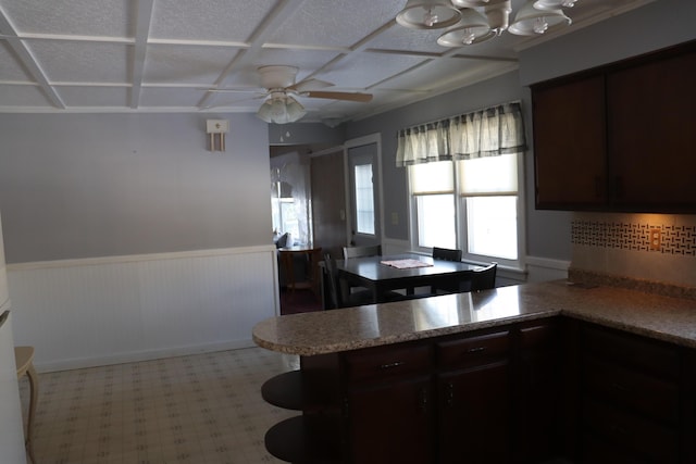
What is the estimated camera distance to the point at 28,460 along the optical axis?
309 centimetres

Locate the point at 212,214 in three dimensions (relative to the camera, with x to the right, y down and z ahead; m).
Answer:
(-1.28, -0.16, 5.19)

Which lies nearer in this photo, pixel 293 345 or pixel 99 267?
pixel 293 345

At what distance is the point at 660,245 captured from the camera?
2.88 meters

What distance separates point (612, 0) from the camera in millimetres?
2672

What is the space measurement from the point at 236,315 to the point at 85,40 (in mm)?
3076

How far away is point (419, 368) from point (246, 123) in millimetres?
3553

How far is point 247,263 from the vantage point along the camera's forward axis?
17.4 feet

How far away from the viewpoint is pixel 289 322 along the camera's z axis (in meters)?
2.56

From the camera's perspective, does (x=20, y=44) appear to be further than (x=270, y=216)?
No

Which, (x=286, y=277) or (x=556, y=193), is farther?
(x=286, y=277)

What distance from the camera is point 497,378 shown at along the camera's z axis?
8.52 feet

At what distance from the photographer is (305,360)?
259 centimetres

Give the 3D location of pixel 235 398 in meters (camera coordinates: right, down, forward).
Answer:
(-0.82, 1.21, 3.99)

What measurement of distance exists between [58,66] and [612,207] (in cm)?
325

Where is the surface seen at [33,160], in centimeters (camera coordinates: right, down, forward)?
(-266, -61, 464)

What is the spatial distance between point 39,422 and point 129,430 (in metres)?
0.71

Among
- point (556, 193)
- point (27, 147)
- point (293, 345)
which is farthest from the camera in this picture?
point (27, 147)

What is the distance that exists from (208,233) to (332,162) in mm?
2445

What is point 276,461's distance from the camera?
3053 mm

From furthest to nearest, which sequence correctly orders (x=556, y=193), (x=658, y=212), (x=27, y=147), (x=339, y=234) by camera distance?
1. (x=339, y=234)
2. (x=27, y=147)
3. (x=556, y=193)
4. (x=658, y=212)

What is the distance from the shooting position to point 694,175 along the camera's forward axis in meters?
2.41

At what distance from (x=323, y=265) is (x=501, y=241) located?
142 cm
